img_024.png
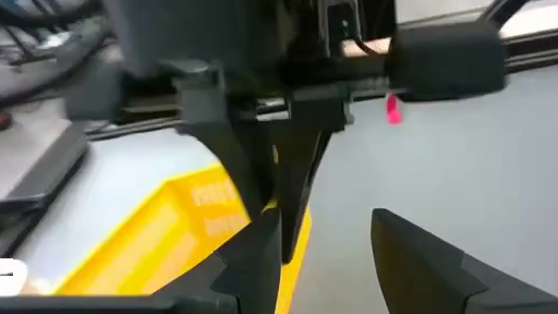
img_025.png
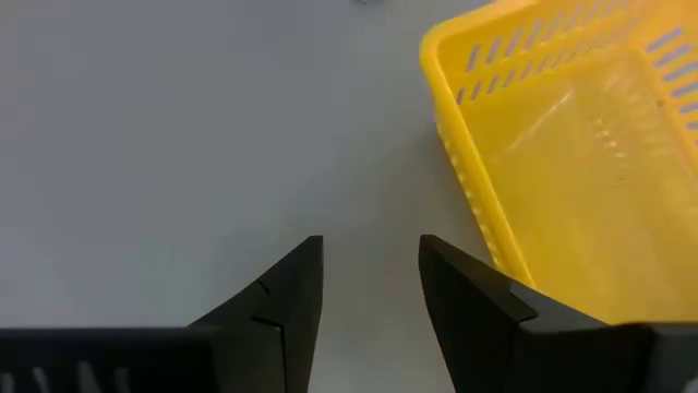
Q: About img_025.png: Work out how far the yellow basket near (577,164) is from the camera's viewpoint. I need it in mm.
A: 157 mm
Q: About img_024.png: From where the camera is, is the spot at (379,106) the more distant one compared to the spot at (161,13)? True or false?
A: true
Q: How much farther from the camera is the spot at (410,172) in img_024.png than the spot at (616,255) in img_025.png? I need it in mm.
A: 186 mm
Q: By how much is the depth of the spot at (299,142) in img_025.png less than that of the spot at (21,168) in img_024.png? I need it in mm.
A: 2095 mm
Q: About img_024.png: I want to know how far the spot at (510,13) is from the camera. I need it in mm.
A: 373 mm
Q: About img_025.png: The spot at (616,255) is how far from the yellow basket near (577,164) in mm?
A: 42 mm
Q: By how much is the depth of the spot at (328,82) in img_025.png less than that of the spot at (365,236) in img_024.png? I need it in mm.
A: 132 mm
